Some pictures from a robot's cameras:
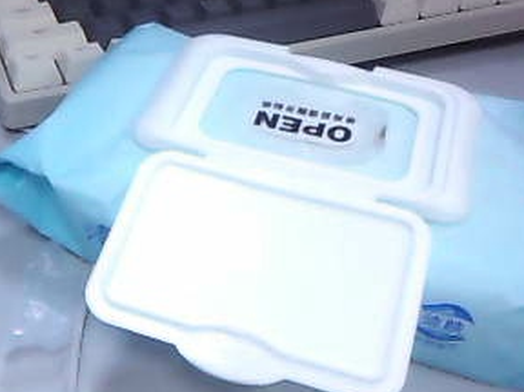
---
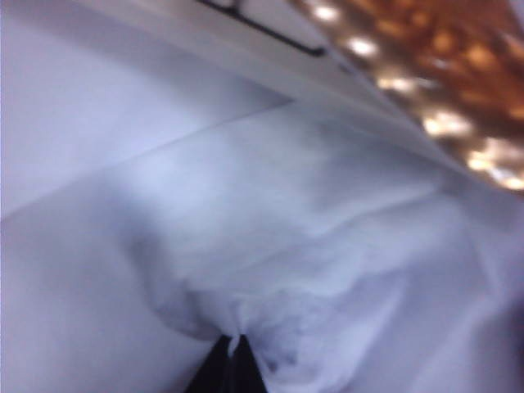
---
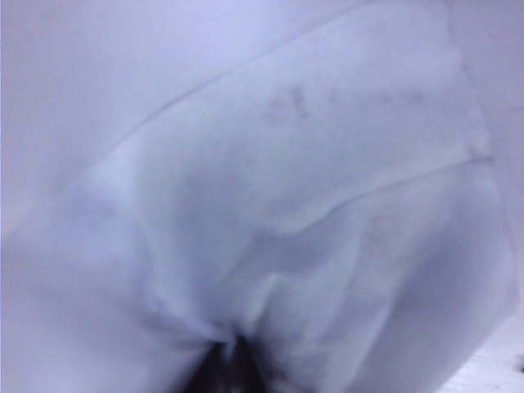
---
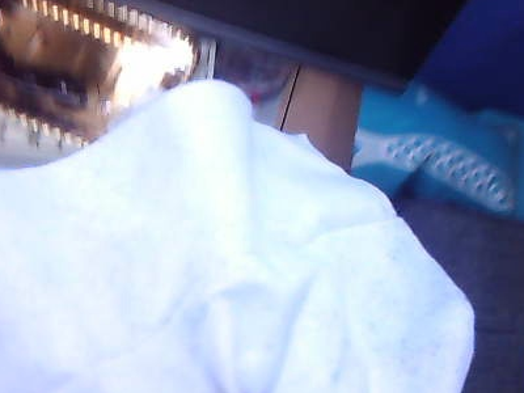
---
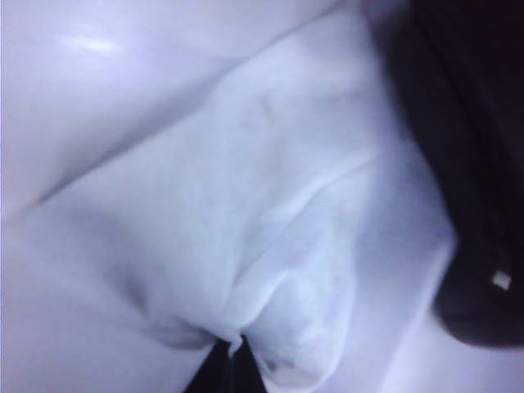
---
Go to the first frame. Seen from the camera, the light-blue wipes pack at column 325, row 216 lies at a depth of 24 centimeters.
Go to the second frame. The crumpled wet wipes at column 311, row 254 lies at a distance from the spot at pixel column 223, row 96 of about 5 centimeters.
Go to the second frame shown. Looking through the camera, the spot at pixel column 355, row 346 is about 11 centimeters away.
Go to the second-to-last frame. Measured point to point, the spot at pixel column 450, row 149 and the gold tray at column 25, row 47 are 39 centimeters apart.
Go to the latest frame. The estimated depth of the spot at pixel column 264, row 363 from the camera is 11 centimeters.
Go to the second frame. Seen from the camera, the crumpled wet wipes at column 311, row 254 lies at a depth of 11 centimeters.
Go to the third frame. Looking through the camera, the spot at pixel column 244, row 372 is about 8 centimeters away.
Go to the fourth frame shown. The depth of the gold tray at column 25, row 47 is 54 centimeters.
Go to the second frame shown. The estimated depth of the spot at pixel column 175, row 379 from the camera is 10 centimeters.
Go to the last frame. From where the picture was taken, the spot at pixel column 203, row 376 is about 8 centimeters away.
